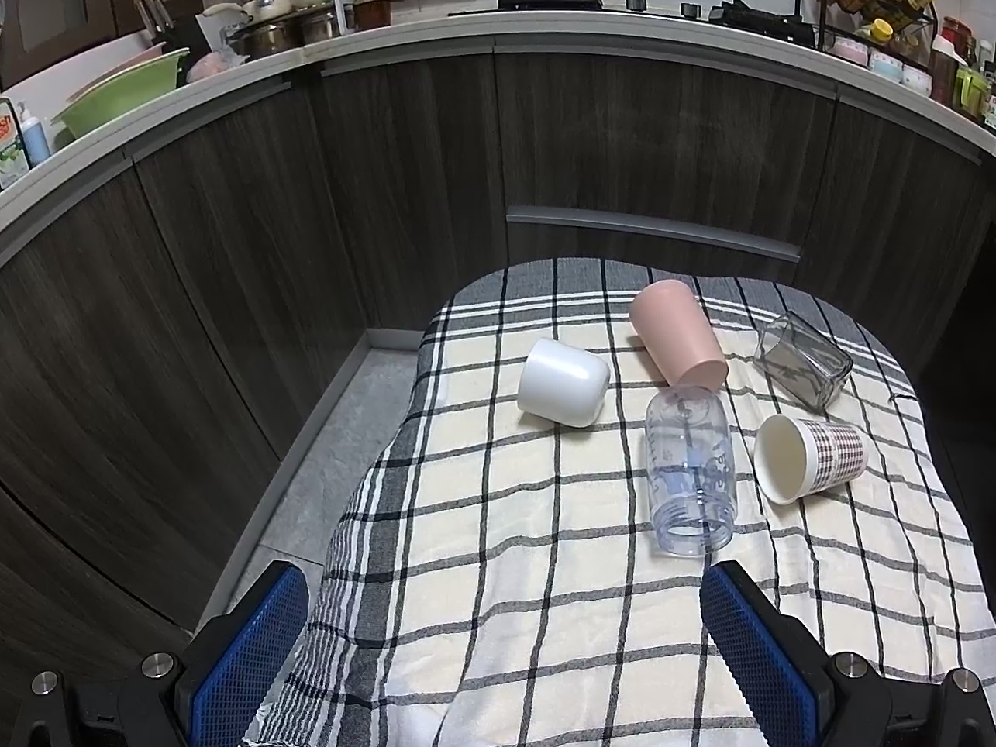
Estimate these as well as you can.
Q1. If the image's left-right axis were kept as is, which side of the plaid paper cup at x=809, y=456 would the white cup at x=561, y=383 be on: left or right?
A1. left

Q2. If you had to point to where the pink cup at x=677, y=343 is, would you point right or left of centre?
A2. right

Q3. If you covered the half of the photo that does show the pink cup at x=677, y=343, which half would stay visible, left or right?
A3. left

